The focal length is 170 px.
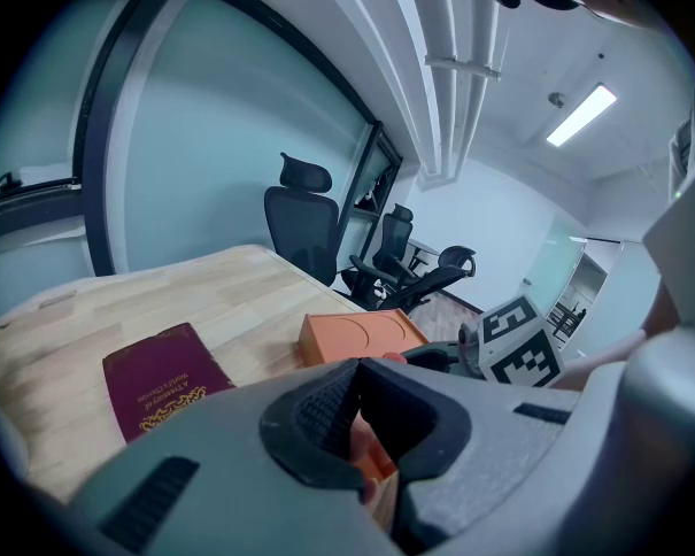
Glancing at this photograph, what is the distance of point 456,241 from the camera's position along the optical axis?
273.7 centimetres

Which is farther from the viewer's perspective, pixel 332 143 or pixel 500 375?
pixel 332 143

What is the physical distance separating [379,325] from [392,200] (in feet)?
7.500

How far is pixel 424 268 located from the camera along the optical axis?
274.6 cm

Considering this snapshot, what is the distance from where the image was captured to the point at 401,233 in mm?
2167

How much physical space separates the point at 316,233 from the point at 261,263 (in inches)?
16.96

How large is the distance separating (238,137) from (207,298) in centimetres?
78.2

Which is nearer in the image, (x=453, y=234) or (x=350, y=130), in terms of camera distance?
(x=350, y=130)

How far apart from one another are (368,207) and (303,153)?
1556 millimetres

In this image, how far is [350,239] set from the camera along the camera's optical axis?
217.7cm

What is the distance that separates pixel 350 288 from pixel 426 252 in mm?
1859

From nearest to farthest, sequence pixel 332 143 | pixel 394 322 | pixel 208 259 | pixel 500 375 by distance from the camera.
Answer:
pixel 500 375 < pixel 394 322 < pixel 208 259 < pixel 332 143

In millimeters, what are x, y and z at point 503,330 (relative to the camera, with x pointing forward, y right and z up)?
(116, 137, -47)

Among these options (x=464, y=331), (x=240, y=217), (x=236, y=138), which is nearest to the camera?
(x=464, y=331)

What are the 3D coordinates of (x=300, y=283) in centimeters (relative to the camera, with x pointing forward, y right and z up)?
(53.8, -14.9, -1.7)

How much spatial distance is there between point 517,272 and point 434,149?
2.571 metres

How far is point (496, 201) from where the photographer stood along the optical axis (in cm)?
227.3

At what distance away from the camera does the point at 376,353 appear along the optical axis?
295 millimetres

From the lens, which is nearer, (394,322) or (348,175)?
(394,322)

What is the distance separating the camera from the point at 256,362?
0.890 feet

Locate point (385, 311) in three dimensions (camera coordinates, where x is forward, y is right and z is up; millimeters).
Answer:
(415, 93, -84)

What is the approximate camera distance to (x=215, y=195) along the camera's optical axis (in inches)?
26.83

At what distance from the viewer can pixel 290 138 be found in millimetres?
830
